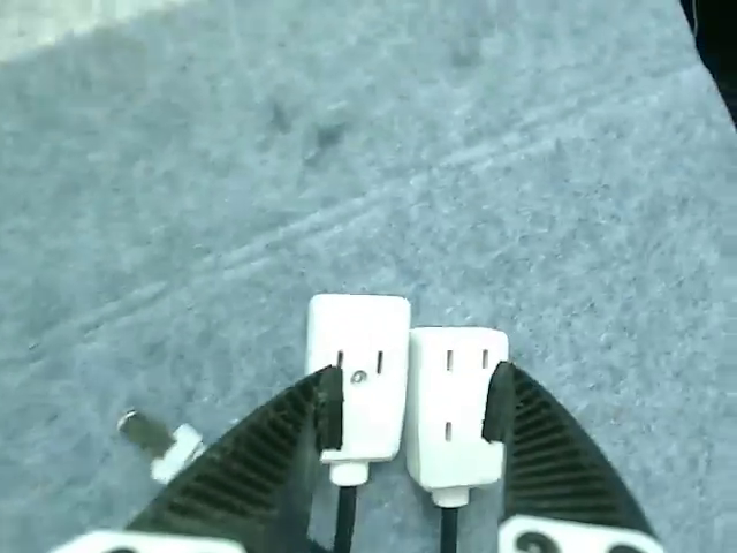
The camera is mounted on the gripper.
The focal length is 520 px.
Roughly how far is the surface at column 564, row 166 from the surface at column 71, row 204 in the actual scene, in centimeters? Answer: About 16.8 cm apart.
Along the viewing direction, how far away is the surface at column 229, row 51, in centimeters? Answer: The camera is 17.0 cm from the surface at column 229, row 51.
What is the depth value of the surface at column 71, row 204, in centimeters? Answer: About 15.7 cm from the camera.
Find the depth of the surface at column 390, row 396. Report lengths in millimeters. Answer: Depth: 147 mm.
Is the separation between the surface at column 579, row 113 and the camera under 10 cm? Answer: No
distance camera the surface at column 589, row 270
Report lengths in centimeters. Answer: 19.5 cm or so.
